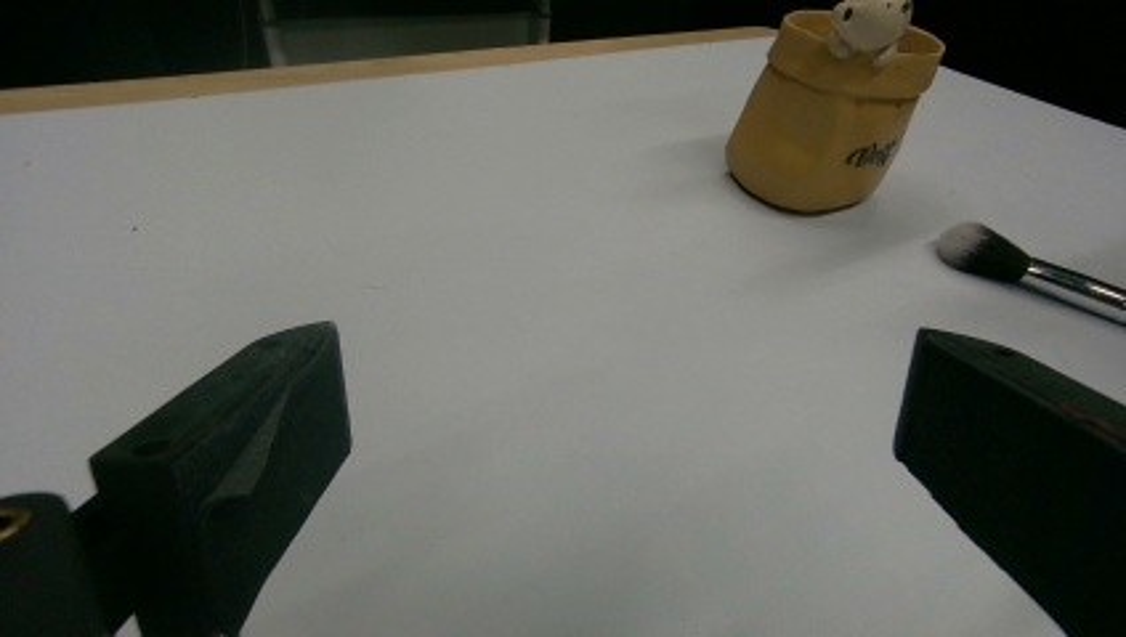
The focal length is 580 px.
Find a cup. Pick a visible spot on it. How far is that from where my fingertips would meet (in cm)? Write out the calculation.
Where the fingertips would meet: at (613, 357), depth ≈ 11.4 cm
Cup: at (829, 120), depth ≈ 25.6 cm
Forward = object depth − fingertip depth = 25.6 − 11.4 = 14.2 cm
Right of the fingertips ≈ 10.9 cm
Down from the fingertips ≈ -9.6 cm
Distance = √(forward² + right² + down²) = √(14.2² + 10.9² + (-9.6)²) = 20.3 cm
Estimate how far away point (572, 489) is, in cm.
16.0
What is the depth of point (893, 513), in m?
0.164
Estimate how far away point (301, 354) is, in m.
0.078
